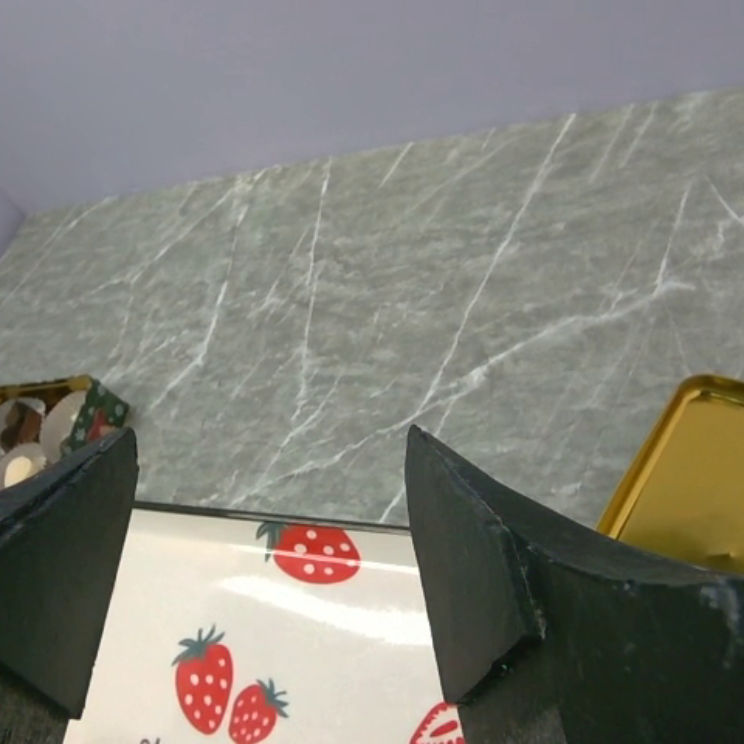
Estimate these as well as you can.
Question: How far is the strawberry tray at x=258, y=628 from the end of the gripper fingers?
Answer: 304 millimeters

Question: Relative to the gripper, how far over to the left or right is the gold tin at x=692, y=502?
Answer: Right 225 millimeters

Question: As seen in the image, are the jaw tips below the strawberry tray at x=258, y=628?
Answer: No

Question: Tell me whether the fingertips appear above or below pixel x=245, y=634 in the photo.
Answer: Above

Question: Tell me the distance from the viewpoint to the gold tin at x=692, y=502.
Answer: 331 millimeters

